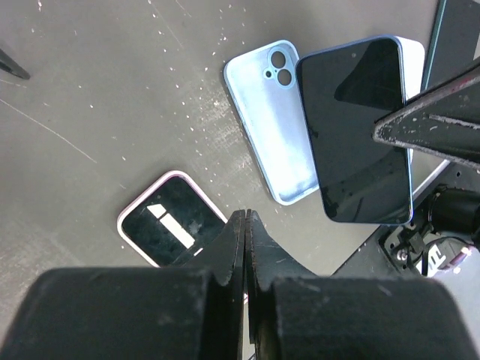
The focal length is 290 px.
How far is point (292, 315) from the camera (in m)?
0.031
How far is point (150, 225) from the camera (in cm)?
25.3
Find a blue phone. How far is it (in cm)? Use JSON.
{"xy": [350, 82], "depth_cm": 20.7}
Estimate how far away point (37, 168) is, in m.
0.227
